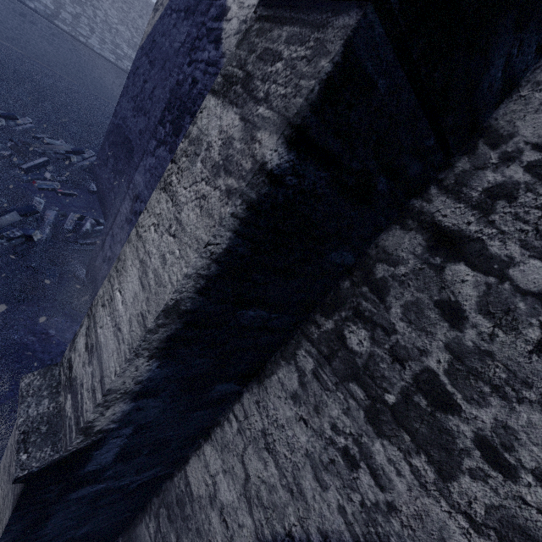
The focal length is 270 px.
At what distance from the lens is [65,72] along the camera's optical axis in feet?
69.9

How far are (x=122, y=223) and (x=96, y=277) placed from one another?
4.26 feet

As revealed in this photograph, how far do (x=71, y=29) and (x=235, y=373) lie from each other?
30.0 metres

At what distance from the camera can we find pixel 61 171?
8.54 metres

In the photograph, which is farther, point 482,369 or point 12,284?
point 12,284

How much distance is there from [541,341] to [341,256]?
2.92 ft

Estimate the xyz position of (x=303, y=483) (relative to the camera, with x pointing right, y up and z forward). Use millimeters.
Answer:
(197, -1282, 1638)

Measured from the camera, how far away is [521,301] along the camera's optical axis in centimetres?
113

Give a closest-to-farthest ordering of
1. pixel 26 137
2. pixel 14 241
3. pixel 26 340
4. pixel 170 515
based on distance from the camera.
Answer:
pixel 170 515 < pixel 26 340 < pixel 14 241 < pixel 26 137

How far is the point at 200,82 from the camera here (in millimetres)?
3590

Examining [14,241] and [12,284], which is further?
[14,241]

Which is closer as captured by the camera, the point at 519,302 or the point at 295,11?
the point at 295,11

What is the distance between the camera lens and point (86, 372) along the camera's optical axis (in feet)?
4.83

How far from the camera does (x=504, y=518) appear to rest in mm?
1057

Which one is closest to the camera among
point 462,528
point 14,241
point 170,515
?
point 462,528

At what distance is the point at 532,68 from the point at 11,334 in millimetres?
5828

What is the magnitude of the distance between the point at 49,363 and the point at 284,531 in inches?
165

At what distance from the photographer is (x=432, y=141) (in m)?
1.26

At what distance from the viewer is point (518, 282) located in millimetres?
1148

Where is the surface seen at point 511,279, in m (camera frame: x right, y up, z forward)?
(1.03, -0.04, 1.17)

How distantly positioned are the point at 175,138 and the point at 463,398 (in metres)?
4.18

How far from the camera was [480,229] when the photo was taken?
50.0 inches

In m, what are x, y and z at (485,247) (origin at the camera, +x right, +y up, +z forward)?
(0.99, 0.11, 1.24)
